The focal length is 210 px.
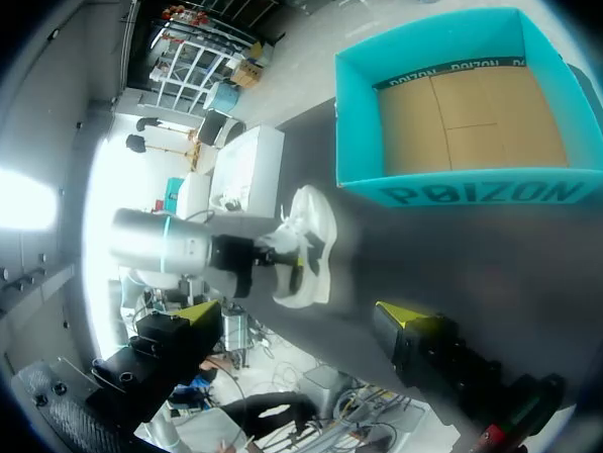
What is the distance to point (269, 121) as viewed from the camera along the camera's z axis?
7.555 ft

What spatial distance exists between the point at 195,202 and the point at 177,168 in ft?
11.810

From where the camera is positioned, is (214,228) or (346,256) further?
(214,228)

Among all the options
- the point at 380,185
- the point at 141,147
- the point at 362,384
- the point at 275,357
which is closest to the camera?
the point at 380,185

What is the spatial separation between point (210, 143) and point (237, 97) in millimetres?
2240

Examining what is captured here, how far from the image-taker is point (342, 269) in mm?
459

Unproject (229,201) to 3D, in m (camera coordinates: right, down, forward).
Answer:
(-0.262, -0.090, 0.746)

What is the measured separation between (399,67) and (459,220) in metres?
0.322

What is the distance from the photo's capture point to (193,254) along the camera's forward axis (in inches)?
12.09

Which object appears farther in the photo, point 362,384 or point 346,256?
point 362,384

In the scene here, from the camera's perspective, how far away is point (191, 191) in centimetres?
115.0

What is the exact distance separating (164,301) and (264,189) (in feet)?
13.098

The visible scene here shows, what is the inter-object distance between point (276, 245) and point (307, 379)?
111.6cm

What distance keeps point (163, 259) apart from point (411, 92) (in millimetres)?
565

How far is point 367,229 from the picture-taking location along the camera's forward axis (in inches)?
16.70

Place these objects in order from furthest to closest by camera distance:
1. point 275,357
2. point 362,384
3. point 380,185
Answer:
point 275,357
point 362,384
point 380,185

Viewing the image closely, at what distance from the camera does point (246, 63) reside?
2.501 meters

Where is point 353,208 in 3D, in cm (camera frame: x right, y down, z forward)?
(11.2, -3.8, 45.3)

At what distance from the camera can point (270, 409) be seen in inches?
47.29

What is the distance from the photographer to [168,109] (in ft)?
11.696

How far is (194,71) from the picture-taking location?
2.904 metres

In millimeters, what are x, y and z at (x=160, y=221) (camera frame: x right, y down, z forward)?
(-226, -7, 287)

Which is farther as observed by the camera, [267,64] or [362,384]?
[267,64]
